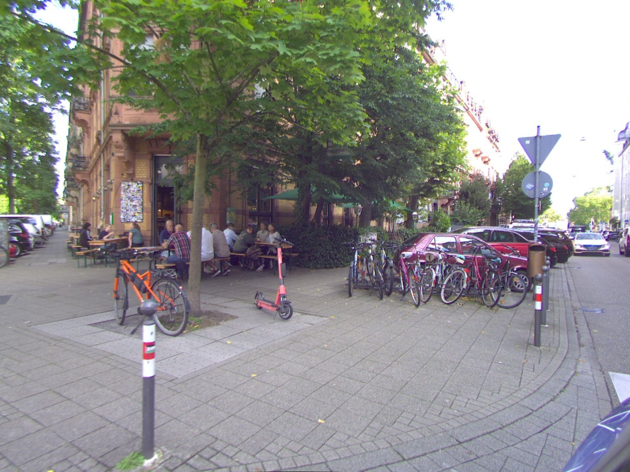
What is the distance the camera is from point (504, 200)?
66.7 metres

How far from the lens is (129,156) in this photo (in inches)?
521

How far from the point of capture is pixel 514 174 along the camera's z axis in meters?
63.3

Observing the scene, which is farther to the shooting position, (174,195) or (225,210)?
(225,210)

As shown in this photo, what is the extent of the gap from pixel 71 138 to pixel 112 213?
25.7 metres

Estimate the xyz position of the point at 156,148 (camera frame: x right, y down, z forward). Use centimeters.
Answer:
(-566, -300, 1367)

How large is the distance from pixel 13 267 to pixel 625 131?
329 ft

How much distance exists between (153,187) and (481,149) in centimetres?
5024

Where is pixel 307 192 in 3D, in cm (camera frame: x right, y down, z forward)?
(-24, -132, 1234)

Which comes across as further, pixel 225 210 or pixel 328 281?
pixel 225 210

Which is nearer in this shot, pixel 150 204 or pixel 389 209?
pixel 150 204

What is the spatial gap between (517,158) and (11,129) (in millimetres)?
65523

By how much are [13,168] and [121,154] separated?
72.6 ft

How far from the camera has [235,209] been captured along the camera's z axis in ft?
46.3

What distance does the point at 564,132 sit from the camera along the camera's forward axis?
864cm

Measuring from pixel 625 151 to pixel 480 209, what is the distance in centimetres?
5785

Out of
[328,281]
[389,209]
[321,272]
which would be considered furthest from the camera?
[389,209]

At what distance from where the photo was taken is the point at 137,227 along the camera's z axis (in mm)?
13109

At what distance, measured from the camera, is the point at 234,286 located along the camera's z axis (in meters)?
8.38

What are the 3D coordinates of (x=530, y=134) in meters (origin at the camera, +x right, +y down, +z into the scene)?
(4.81, -2.19, 8.94)

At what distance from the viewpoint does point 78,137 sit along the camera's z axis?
106 ft

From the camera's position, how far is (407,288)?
7691 mm

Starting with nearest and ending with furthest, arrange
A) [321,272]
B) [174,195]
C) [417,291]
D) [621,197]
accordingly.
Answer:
[417,291] < [321,272] < [174,195] < [621,197]
